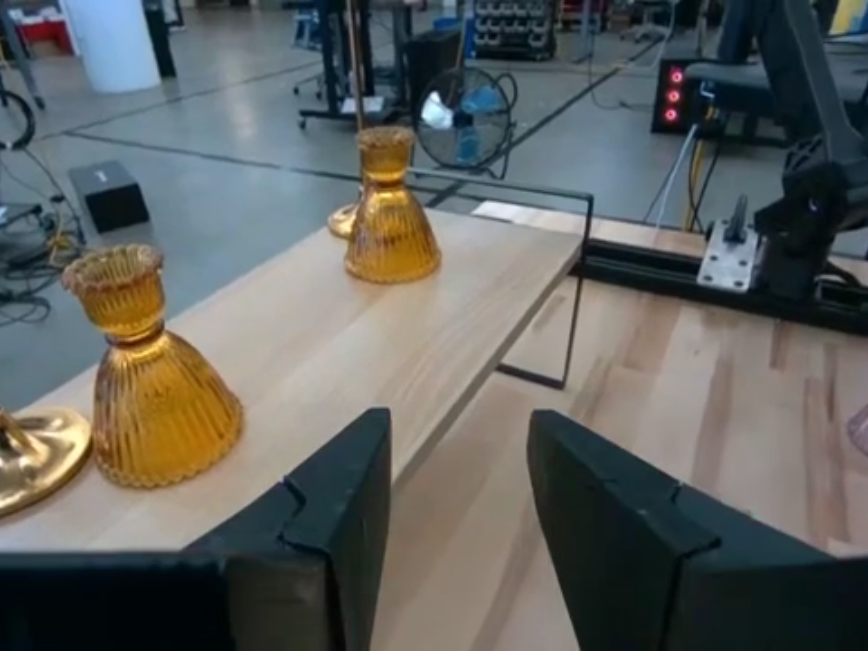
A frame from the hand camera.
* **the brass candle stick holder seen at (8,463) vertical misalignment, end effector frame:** down by 8.5 centimeters
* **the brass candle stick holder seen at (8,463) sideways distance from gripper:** left by 18.4 centimeters
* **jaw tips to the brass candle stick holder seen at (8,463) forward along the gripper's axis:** 12.0 centimeters
